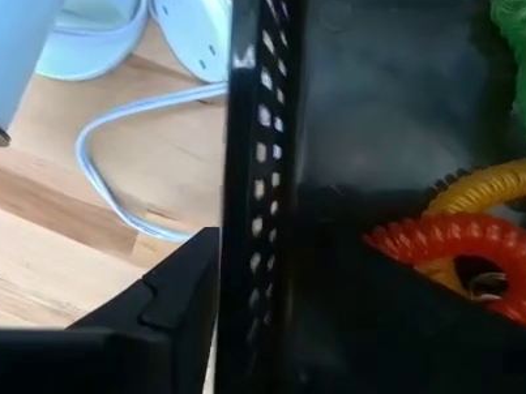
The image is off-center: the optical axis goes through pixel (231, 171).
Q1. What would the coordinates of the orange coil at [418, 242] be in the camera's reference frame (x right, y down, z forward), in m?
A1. (0.045, 0.017, 0.102)

